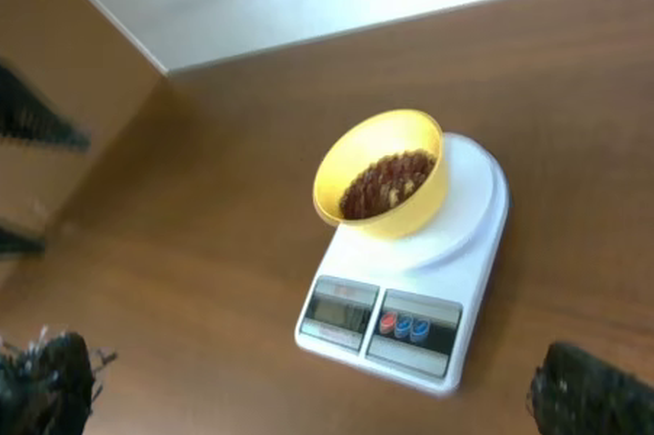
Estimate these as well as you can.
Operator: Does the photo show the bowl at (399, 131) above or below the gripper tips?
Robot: The bowl at (399, 131) appears above the gripper tips in the photo.
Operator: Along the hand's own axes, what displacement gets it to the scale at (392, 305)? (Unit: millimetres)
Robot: It's 57 millimetres right, 171 millimetres down and 234 millimetres forward in the gripper's frame.
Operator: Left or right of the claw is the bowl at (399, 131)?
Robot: Looks like right.
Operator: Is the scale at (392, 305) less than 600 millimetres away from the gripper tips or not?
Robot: yes
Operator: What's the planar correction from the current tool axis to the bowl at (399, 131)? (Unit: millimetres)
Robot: In the end effector's frame, pointing the fingers straight at the bowl at (399, 131) calls for a shift of 69 millimetres right and 57 millimetres down.
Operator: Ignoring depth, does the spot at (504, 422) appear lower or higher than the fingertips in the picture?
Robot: In the picture, the spot at (504, 422) appears lower than the fingertips.
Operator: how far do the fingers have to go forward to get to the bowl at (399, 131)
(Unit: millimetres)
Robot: 335 millimetres.
